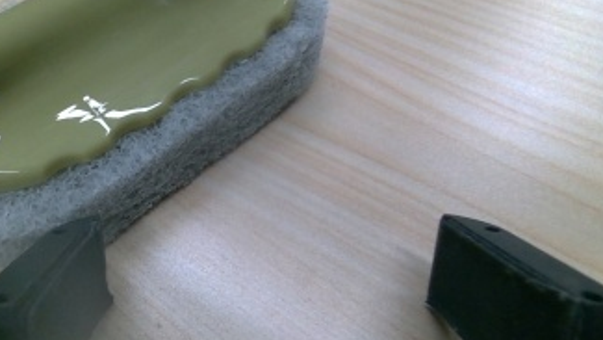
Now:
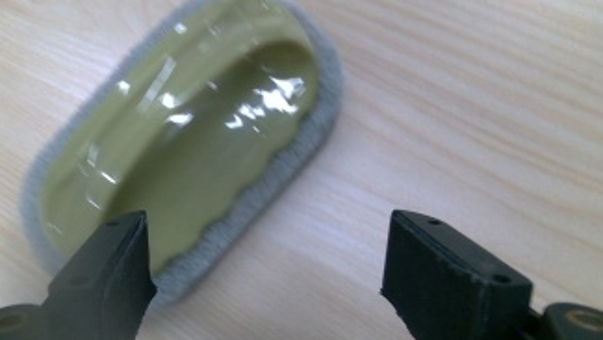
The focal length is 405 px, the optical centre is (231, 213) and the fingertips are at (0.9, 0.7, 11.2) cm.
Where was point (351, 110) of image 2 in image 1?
[333, 69]
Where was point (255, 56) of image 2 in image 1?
out of view
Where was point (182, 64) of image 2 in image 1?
out of view
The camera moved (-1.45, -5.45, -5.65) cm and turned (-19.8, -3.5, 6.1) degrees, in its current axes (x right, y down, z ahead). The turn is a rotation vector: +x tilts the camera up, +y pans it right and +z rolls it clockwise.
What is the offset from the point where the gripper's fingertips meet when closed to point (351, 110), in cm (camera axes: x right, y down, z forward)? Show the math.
Same point in image 1: (333, 69)
Lens distortion: small
With the camera's turn undone = (333, 69) rotated by (19.8, 3.5, -6.1) degrees = (358, -140)
Shift in y = -140 - 110 = -250 px
Pixels from centre = -140 - 213 = -353 px
Depth = (focal length * move down - pixels from centre * move ahead) / shift = (405 * (-5.45) - (-353) * (-5.65)) / (-250) = (-2207.25 - 1994.45) / (-250) = -4201.7 / (-250) = 16.8 cm
Right of the camera = (x - centre x) * depth / focal length = (351 - 231) * 16.8 / 405 = 5.0 cm
Down from the camera = (y - centre y) * depth / focal length = (110 - 213) * 16.8 / 405 = -4.3 cm
From the fingertips = (right, down, depth) - fingertips = (5.0, -4.3, 16.8) - (0.9, 0.7, 11.2) = (4.1, -5.0, 5.6) cm
Between the fingers? no
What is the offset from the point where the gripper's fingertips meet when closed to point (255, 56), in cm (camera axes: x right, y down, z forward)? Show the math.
Same point in image 1: out of view, so can't triangulate
Estimated depth: about 14.1 cm
Right of the camera = (x - centre x) * depth / focal length = (255 - 231) * 14.1 / 405 = 0.8 cm
Down from the camera = (y - centre y) * depth / focal length = (56 - 213) * 14.1 / 405 = -5.5 cm
From the fingertips = (right, down, depth) - fingertips = (0.8, -5.5, 14.1) - (0.9, 0.7, 11.2) = (-0.1, -6.2, 2.9) cm
Between the fingers? no
